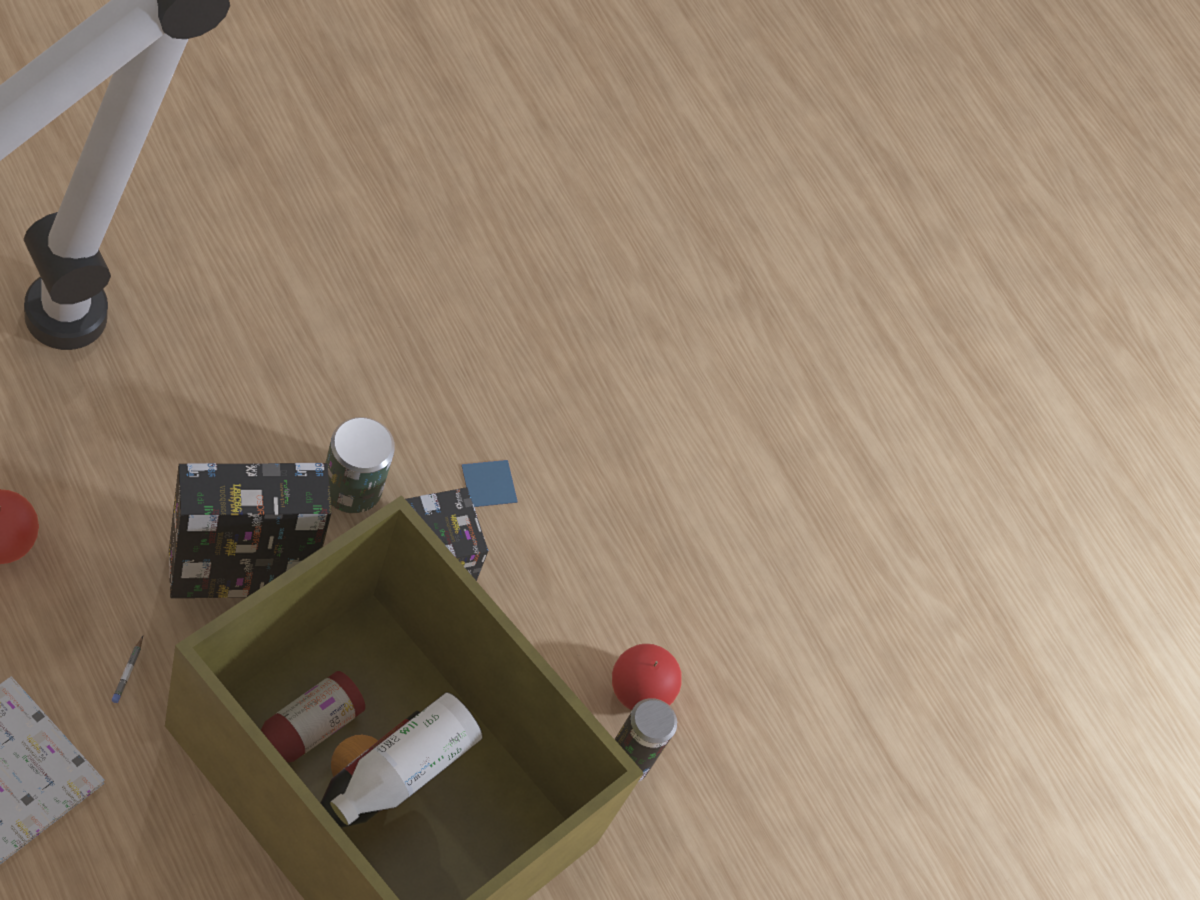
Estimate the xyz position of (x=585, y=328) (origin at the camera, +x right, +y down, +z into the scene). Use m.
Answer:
(-0.019, -0.156, 2.764)

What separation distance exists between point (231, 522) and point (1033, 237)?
1278 mm

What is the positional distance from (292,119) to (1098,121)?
1.18 meters

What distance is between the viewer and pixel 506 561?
257.4cm

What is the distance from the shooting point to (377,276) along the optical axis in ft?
8.96

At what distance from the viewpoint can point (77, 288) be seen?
2483 millimetres

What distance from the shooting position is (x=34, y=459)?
250.1cm

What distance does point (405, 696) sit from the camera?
245.7 cm

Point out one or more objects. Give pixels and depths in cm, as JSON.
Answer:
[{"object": "bottle", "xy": [409, 758], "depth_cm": 222.7}]

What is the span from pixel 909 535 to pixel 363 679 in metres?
0.73

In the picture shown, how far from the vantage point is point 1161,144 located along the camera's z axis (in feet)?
10.33

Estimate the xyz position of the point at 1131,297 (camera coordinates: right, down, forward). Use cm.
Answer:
(73.9, -21.2, 299.4)

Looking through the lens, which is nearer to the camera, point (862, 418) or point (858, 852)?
point (858, 852)

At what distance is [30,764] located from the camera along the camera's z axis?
2313 millimetres

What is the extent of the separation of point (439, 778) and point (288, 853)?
21.5 cm

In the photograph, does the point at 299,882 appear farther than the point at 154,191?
No

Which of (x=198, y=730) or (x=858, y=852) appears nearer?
(x=198, y=730)

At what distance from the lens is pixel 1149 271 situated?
3.02m
